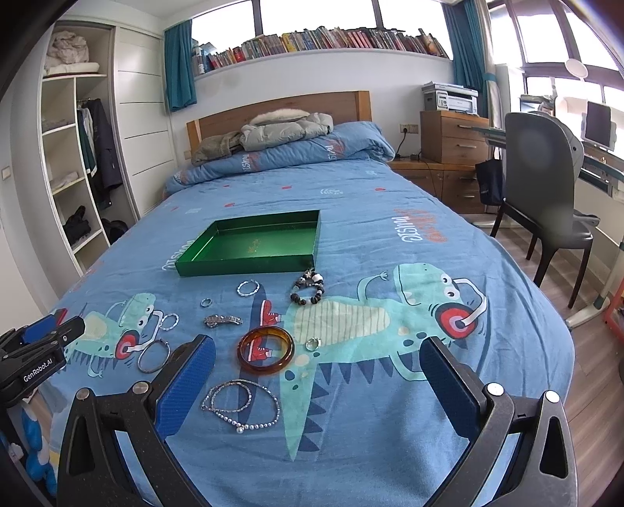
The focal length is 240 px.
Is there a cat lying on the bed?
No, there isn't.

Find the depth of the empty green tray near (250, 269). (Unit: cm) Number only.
44.1

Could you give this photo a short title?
Jewelry Scattered on a Bed

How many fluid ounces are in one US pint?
16 US fluid ounces

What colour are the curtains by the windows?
The curtains are teal.

